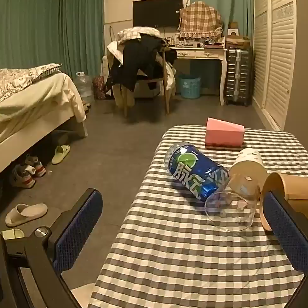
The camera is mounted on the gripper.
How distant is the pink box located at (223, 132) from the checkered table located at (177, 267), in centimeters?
32.1
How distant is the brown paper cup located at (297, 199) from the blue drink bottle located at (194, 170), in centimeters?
15.7
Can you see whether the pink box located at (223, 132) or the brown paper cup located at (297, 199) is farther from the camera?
pink box
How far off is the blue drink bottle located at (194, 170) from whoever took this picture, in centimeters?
29.6
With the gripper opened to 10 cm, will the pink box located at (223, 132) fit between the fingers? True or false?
True
